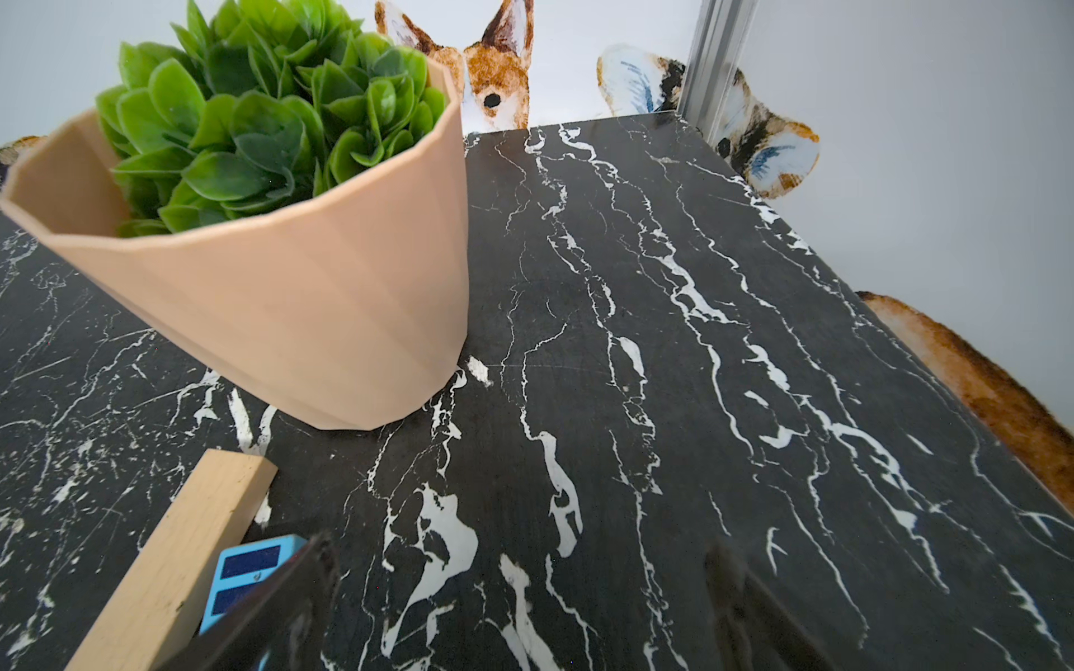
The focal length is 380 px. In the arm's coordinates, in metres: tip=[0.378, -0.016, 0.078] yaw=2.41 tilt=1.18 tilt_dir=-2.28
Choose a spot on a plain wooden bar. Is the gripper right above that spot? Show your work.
Plain wooden bar: at (174, 557)
Spot straight below the gripper: (530, 601)
Error right in the image ≈ -0.138 m
Error up in the image ≈ 0.010 m
Image right, in the arm's axes = (cos(yaw), sin(yaw)) = (cos(2.41), sin(2.41)) = (-0.744, 0.668)
Image up, in the arm's axes = (-sin(yaw), cos(yaw)) = (-0.668, -0.744)
Move = error right × image right + error up × image up = -0.138 × (-0.744, 0.668) + 0.010 × (-0.668, -0.744) = (0.096, -0.100) m
New position = tip + move = (0.378, -0.016) + (0.096, -0.100) = (0.474, -0.116) m
Distance to move = √(0.096² + (-0.100)²) = 0.139 m
Lined up (within 0.02 m)? 0.139 ≥ 0.02, so no
